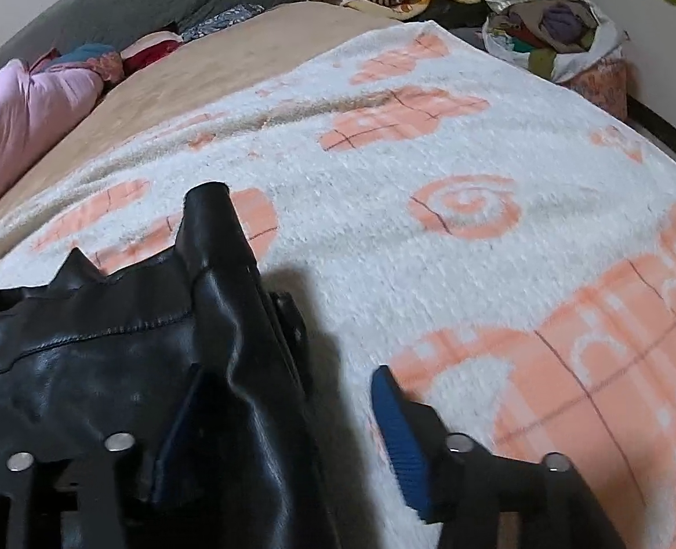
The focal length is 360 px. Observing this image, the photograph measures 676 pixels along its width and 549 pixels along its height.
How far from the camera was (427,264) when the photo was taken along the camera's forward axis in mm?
171

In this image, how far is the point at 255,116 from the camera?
1.087 feet

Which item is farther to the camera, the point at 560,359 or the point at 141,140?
the point at 141,140

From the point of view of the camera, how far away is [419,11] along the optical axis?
1035 mm

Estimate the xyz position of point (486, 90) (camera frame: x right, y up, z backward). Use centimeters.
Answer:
(14.2, 16.8, -27.6)

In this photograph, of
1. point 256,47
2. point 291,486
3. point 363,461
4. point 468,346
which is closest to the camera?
point 291,486

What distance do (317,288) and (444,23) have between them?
139.8 cm

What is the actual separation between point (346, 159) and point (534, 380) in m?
0.19

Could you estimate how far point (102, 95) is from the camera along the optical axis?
99.7 cm

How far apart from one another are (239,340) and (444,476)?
0.254 ft

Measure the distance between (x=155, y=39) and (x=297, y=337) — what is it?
1698 millimetres

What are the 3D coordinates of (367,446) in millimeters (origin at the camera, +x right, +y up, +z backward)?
(12, -63, -121)

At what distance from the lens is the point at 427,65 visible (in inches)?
13.30

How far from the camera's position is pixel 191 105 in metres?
0.48

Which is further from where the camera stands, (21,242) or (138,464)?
(21,242)

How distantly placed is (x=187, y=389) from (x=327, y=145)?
0.22 meters

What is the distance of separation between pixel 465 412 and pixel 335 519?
62 millimetres

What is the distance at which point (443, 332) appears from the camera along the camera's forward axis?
0.15 meters

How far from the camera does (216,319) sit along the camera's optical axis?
122mm

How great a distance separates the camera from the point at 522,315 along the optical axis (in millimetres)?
141

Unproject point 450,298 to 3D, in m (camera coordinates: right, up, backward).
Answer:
(0.051, -0.010, -0.155)

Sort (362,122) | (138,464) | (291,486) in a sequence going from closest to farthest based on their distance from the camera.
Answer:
(138,464), (291,486), (362,122)

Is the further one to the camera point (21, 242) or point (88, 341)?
point (21, 242)
